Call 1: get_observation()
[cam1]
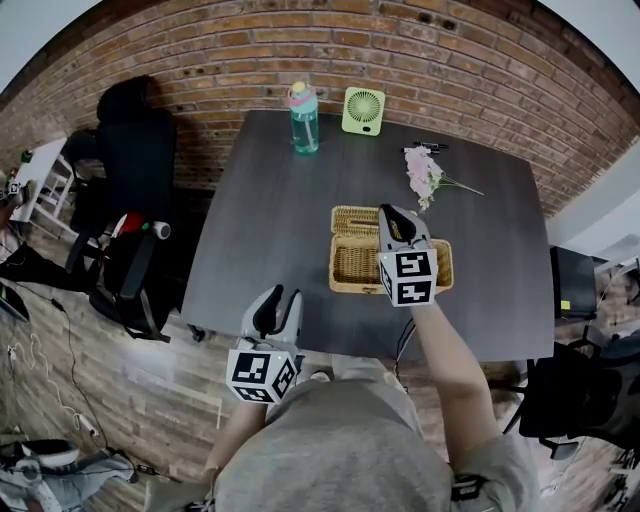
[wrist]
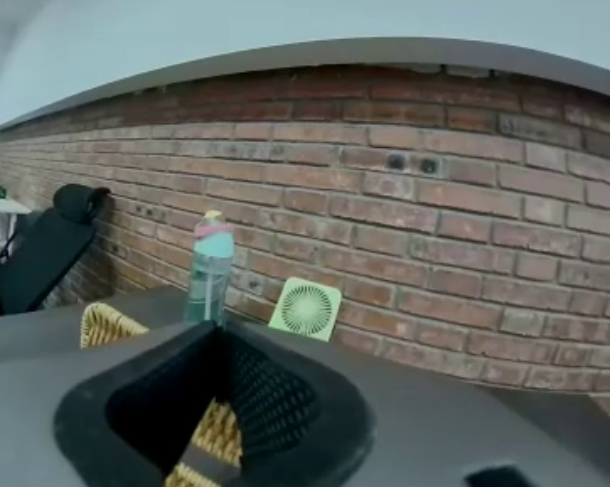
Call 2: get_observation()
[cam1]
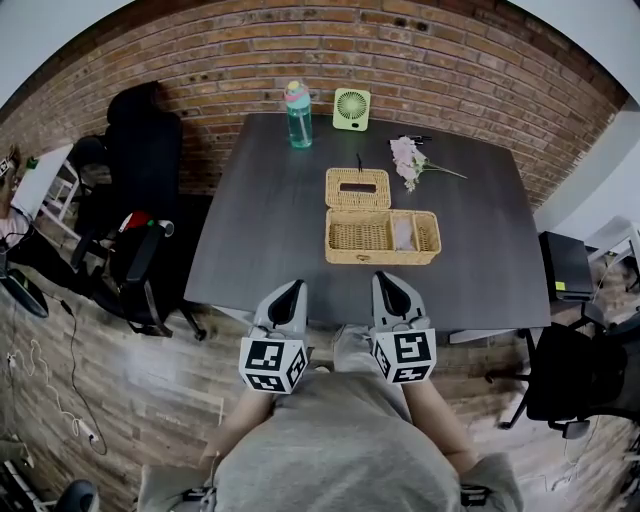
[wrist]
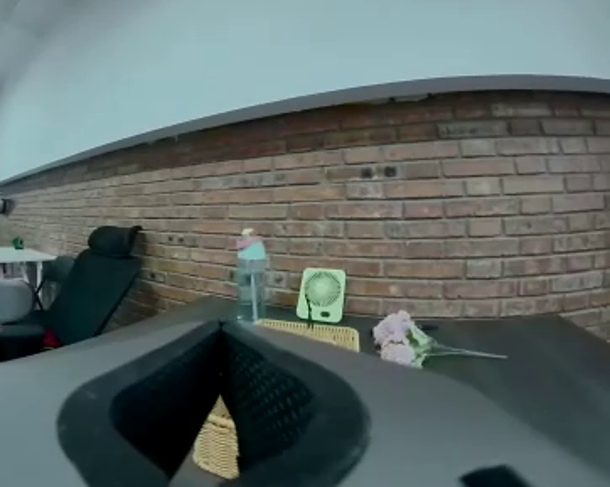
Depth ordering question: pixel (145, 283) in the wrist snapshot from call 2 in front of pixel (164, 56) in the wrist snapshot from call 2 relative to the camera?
no
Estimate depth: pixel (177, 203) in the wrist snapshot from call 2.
~98.7 centimetres
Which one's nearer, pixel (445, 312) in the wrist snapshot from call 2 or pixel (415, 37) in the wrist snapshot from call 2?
pixel (415, 37) in the wrist snapshot from call 2
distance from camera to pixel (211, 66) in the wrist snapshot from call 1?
~56.6 centimetres
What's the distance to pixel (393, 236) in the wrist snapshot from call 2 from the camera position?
~81.1 centimetres
